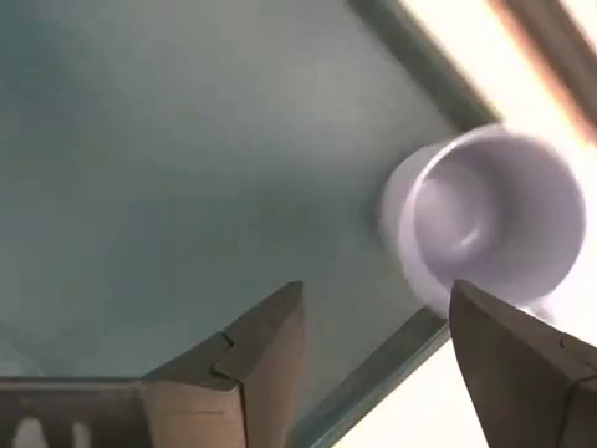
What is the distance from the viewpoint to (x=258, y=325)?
0.257 feet

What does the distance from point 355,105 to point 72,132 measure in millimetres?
177

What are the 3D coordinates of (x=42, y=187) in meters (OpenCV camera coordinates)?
(-0.160, -0.023, 0.272)

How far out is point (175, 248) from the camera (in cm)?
27.2

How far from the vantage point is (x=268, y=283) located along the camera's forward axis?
0.892 feet

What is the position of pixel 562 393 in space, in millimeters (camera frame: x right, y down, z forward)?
(40, 25, 56)

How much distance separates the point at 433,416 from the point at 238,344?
0.868ft

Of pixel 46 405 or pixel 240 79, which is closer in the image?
pixel 46 405

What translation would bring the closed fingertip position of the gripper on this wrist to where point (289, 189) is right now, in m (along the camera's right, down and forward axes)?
(-0.027, -0.041, 0.156)

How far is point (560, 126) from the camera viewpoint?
0.25m

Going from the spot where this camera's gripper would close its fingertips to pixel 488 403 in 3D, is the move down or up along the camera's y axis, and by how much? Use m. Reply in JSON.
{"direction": "down", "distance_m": 0.018}

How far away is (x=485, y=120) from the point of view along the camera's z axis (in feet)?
0.82

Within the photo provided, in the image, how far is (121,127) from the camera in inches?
10.40

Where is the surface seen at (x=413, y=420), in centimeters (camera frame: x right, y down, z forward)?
(8.3, 14.1, 28.2)

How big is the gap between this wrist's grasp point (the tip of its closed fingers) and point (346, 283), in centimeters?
16.3

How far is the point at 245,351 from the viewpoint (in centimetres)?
6.7

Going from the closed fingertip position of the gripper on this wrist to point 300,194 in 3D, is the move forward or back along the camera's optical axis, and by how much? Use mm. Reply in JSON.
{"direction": "forward", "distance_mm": 156}

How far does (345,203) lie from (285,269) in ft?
0.19

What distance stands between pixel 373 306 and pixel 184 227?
135 mm

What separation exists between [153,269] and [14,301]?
0.09 metres

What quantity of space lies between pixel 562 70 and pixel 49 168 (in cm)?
33.3

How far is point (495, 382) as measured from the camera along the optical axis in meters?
0.08

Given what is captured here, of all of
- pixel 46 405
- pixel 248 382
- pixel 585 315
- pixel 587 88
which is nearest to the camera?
pixel 46 405

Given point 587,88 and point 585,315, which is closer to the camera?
point 587,88

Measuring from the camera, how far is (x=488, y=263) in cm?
24.1

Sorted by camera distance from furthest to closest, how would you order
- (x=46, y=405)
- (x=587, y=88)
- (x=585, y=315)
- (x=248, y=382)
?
(x=585, y=315) > (x=587, y=88) > (x=248, y=382) > (x=46, y=405)

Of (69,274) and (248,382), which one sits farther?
(69,274)
